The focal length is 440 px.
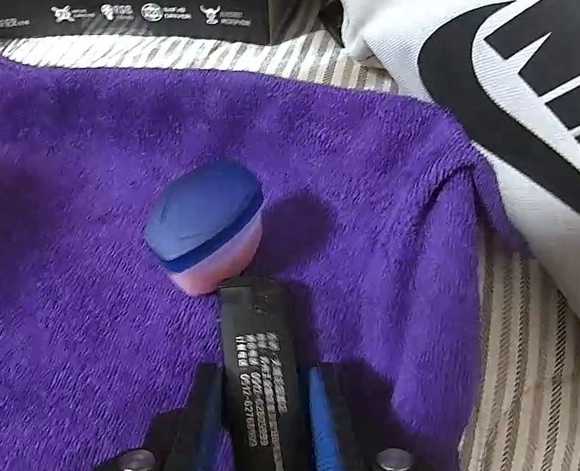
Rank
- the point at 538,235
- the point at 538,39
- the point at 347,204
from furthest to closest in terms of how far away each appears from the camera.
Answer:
the point at 347,204, the point at 538,235, the point at 538,39

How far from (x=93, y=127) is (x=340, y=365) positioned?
0.130 metres

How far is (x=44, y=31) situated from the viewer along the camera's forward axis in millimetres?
230

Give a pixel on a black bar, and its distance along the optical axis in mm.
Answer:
(259, 394), 114 mm

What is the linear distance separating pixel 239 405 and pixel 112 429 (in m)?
0.043

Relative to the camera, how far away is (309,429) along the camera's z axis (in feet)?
0.359

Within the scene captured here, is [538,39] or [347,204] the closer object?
[538,39]

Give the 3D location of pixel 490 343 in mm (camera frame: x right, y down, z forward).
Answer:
(69, 36, 136)

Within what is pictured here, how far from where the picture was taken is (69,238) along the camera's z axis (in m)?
0.151

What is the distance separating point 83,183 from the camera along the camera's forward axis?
0.534ft

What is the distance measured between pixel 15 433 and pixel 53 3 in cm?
23.1

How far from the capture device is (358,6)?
0.541ft

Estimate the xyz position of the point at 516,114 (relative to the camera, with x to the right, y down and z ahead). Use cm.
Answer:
(6.5, -3.5, 11.1)

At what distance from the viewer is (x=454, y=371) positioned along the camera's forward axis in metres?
0.098

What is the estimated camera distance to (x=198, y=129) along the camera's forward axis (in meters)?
0.154

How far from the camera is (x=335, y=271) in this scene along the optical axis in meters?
0.141

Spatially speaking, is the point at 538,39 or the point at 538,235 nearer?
the point at 538,39

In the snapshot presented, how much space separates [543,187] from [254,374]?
3.87 inches
